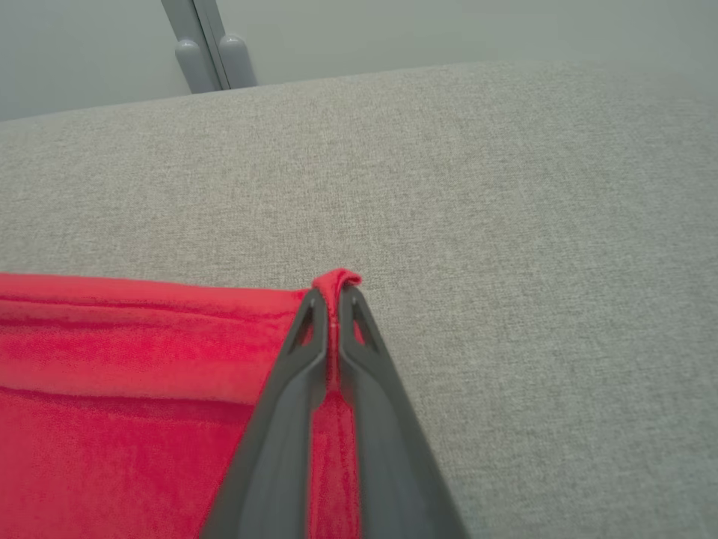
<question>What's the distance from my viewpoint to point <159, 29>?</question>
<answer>Point <159, 29> appears at a camera distance of 19 in.</answer>
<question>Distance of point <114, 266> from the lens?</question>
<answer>The distance from the camera to point <114, 266> is 7 in.</answer>
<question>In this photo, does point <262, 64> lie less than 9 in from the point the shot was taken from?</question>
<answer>no</answer>
